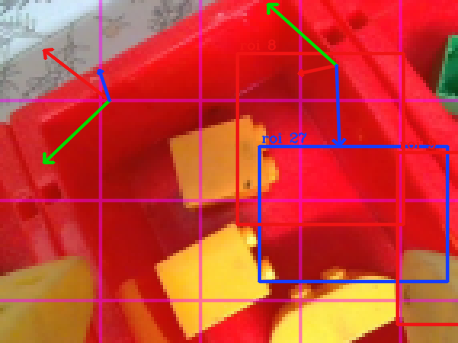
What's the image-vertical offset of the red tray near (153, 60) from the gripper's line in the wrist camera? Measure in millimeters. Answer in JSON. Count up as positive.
{"up_mm": 25}
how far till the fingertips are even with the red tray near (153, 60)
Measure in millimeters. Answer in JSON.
{"result_mm": 77}
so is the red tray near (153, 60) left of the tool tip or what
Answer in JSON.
{"result": true}
